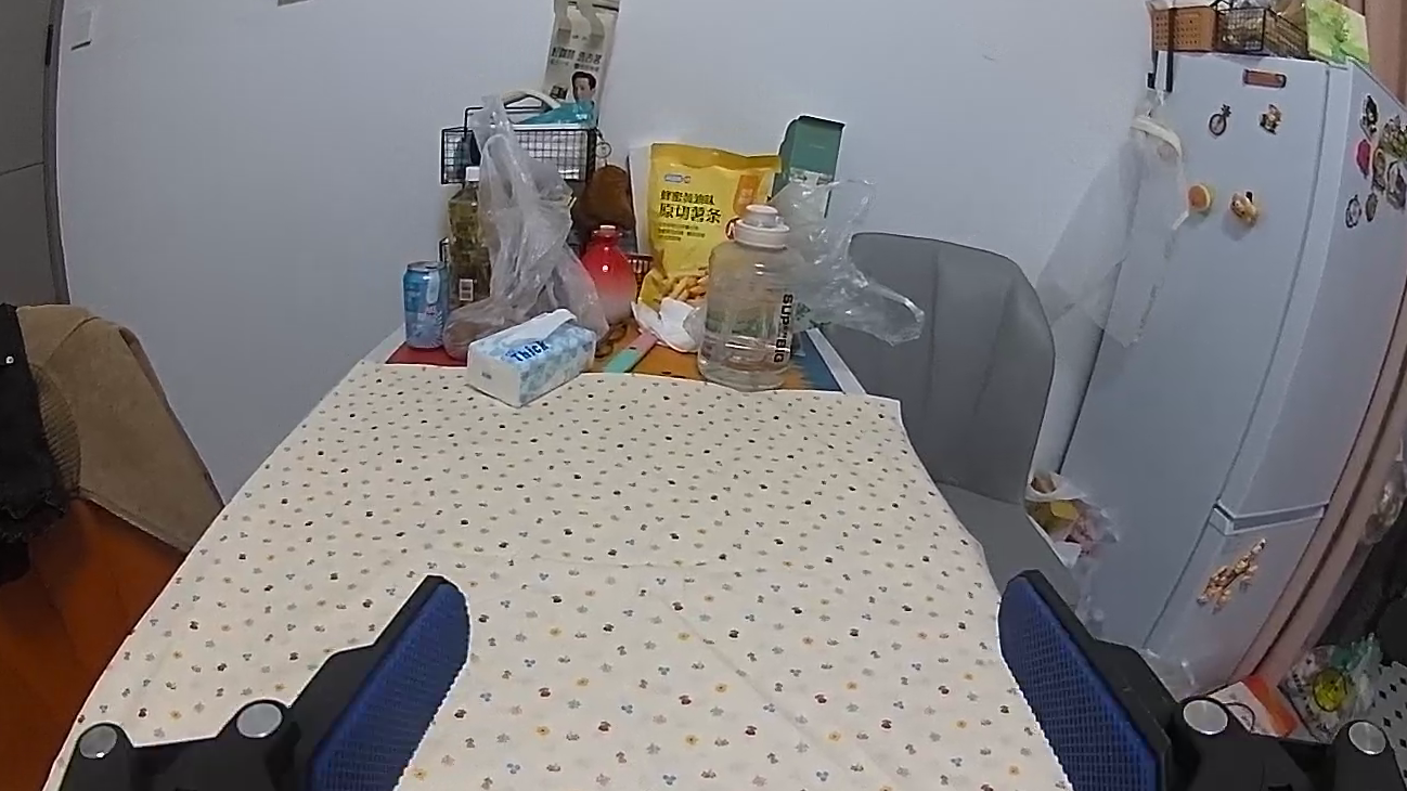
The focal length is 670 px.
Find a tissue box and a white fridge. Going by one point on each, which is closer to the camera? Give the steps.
Tissue box: at (516, 366), depth ≈ 71.1 cm
White fridge: at (1215, 435), depth ≈ 102.8 cm
Comparison: 71.1 < 102.8
Answer: tissue box
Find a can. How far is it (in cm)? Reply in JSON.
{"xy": [426, 277], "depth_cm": 81.6}
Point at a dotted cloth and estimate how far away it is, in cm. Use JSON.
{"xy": [733, 781], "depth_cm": 33.9}
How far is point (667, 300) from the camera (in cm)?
102.9
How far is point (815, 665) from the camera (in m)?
0.434
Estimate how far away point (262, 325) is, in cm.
120.7
